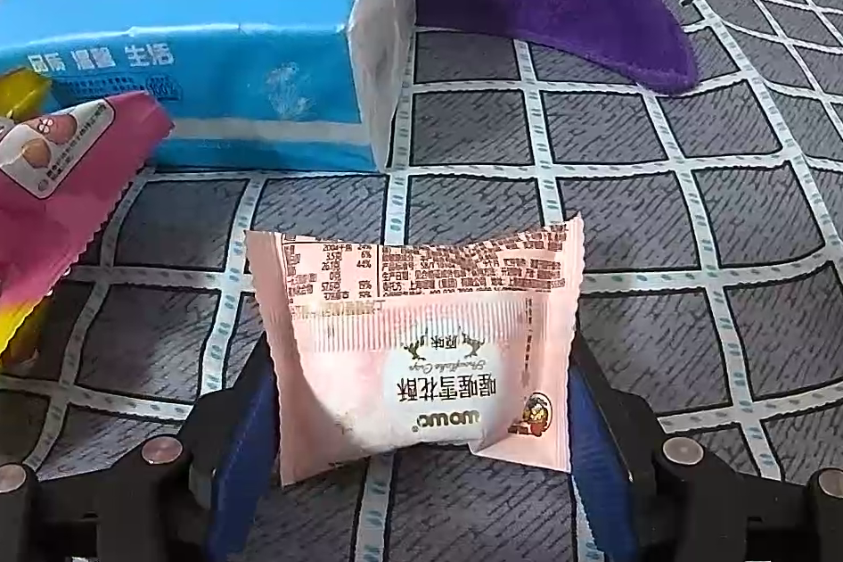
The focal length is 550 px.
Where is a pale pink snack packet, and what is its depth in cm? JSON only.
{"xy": [421, 356], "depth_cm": 9.9}
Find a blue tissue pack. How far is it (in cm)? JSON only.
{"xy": [199, 42], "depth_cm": 12.3}
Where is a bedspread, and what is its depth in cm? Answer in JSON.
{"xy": [768, 221], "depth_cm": 13.8}
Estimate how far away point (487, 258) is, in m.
0.106
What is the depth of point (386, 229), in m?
0.144
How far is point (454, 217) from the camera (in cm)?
14.6
